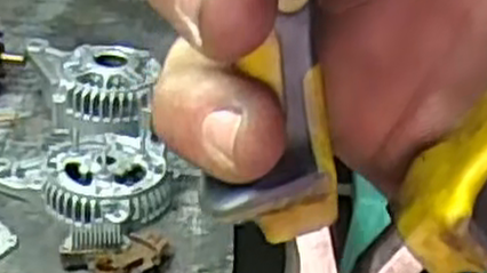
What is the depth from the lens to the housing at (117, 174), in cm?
83.1
